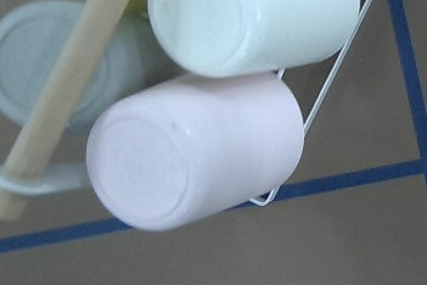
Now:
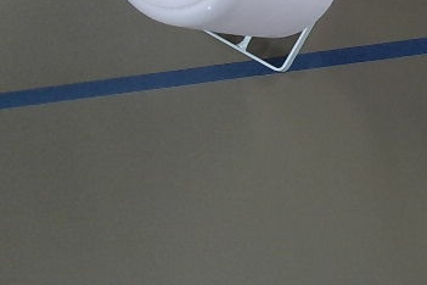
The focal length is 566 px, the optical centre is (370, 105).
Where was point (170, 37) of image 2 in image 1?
hidden
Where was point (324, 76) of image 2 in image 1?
[306, 205]
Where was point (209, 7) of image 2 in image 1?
[176, 218]
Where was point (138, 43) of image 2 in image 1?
hidden
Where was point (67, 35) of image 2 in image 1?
hidden
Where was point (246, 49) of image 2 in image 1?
hidden
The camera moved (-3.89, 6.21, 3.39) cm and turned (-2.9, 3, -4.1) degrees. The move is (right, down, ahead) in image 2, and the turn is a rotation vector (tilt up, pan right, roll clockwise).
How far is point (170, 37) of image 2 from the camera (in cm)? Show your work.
In image 1: hidden, so can't triangulate
Depth ≈ 35.1 cm
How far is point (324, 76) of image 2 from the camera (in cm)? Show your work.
In image 1: (306, 205)
Lens distortion: small
Corrected for the turn = (306, 205) rotated by (2.9, -3, 4.1) degrees = (270, 170)
Disparity in y = 170 − 76 = 94 px
Pixels from centre = 170 − 105 = 65 px
Depth = (focal length × move down − pixels from centre × move ahead) / disparity = (566 × 6.21 − 65 × 3.39) / 94 = (3514.86 − 220.35) / 94 = 3294.51 / 94 = 35.0 cm
